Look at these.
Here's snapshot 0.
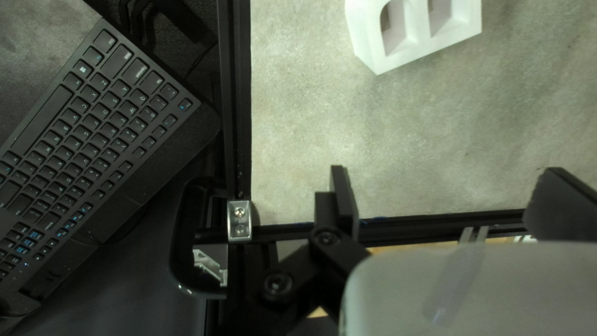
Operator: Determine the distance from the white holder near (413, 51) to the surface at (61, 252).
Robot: 0.546 m
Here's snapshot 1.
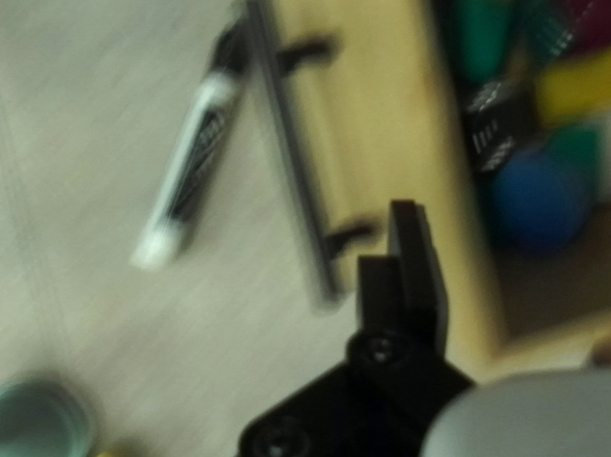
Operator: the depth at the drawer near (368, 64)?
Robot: 0.228 m
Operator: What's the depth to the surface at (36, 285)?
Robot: 0.329 m
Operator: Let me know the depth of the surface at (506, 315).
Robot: 0.249 m
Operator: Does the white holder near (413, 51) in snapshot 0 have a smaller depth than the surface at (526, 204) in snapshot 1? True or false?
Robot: True
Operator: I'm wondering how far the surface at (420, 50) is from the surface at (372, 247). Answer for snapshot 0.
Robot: 0.186 m
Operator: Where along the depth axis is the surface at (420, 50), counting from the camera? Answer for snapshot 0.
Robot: 0.189 m
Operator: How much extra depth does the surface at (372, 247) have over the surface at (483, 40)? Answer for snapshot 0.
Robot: 0.076 m
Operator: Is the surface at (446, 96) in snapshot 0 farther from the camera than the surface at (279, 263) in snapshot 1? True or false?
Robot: False
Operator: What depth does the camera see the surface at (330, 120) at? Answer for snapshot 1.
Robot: 0.280 m
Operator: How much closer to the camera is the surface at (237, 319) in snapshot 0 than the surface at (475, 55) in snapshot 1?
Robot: 0.221 m
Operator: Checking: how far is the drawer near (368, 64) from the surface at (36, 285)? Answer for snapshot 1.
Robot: 0.196 m
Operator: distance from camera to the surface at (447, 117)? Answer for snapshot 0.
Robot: 0.267 m
